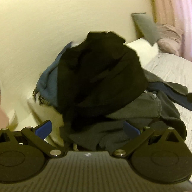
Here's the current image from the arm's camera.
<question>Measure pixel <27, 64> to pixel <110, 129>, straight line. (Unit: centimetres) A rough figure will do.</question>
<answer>49 centimetres</answer>
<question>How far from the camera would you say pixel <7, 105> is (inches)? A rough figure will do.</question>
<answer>18 inches</answer>
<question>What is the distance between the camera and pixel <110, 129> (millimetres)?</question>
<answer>351 millimetres</answer>
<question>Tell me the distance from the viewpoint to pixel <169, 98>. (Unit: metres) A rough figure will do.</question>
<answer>0.50 metres</answer>
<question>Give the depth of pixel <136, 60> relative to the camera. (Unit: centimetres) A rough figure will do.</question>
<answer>48 centimetres</answer>
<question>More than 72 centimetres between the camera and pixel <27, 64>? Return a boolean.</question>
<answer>false</answer>
